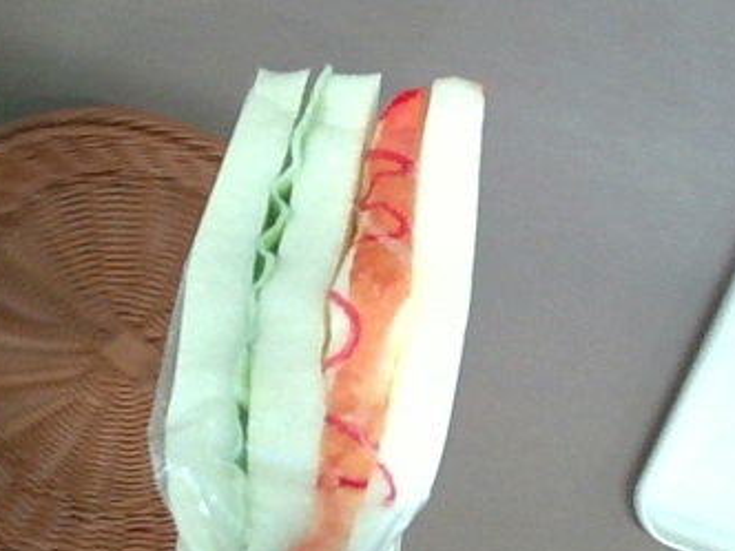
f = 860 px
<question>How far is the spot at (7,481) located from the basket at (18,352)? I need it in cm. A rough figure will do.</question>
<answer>My estimate is 8 cm.</answer>
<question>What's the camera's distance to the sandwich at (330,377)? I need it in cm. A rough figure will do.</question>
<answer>13 cm.</answer>
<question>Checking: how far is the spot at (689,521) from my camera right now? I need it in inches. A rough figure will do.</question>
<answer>Roughly 21 in.</answer>
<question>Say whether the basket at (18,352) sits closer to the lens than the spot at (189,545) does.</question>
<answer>No</answer>
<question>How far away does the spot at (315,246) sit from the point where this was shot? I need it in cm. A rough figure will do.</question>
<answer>14 cm from the camera.</answer>
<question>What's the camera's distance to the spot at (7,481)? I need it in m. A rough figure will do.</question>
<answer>Its depth is about 0.54 m.</answer>
